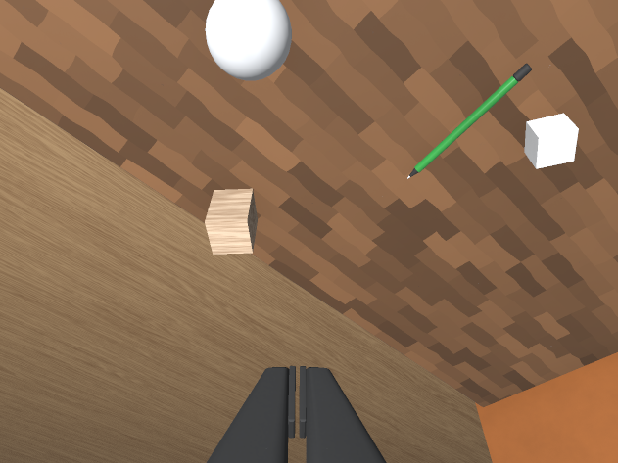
Does the end effector have to travel left to line up with the cube at (x=550, y=141)? Answer: No.
Does the end effector have to travel left to line up with the pen? Answer: No.
Does the end effector have to travel left to line up with the block at (x=231, y=221)? Answer: Yes.
Does the end effector have to travel left to line up with the ball? Answer: Yes.
Does the end effector have to travel left to line up with the surface at (x=190, y=2)? Answer: Yes.
Does the end effector have to travel left to line up with the surface at (x=395, y=216)? Answer: No.
how much further forward from fingertips to the pen
I need it in centimetres. A rough figure will do. Answer: 33
How much more forward travel do the fingers need to be level with the ball? I need it in centimetres. A rough figure will do. Answer: 28
